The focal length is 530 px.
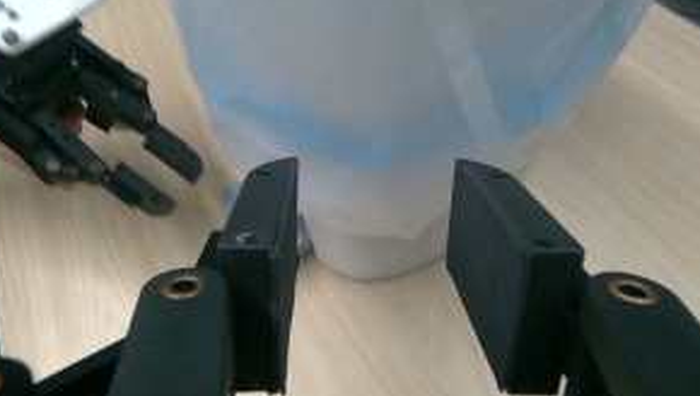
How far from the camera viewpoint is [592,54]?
0.657 ft

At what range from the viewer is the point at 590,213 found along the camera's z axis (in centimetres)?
36.2

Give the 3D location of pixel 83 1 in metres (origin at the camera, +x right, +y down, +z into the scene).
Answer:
(-0.135, -0.099, 0.252)

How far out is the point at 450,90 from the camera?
184 millimetres

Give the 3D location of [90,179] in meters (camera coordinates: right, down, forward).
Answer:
(-0.145, -0.010, 0.286)

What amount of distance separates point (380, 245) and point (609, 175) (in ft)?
0.63

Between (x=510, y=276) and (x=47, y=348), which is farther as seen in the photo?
(x=47, y=348)

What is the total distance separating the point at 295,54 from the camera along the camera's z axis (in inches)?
6.97

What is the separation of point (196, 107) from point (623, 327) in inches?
16.45

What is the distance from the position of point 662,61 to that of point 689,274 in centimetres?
20.1

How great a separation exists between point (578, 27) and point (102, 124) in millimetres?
287

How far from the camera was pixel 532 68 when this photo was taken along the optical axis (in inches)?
7.39

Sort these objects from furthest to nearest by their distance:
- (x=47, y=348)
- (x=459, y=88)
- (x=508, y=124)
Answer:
(x=47, y=348) > (x=508, y=124) > (x=459, y=88)

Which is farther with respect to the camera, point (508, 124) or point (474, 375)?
point (474, 375)

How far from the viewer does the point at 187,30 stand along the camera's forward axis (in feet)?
0.68

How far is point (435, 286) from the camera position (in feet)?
1.11

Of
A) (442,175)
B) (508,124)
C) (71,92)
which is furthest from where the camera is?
(71,92)

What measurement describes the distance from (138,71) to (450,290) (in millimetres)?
337

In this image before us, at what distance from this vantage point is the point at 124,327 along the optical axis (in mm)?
329

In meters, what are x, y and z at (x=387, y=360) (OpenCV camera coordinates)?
(0.021, 0.094, 0.312)

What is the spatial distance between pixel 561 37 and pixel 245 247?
155 mm

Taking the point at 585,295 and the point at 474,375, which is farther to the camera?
the point at 474,375

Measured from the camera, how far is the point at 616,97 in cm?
42.2
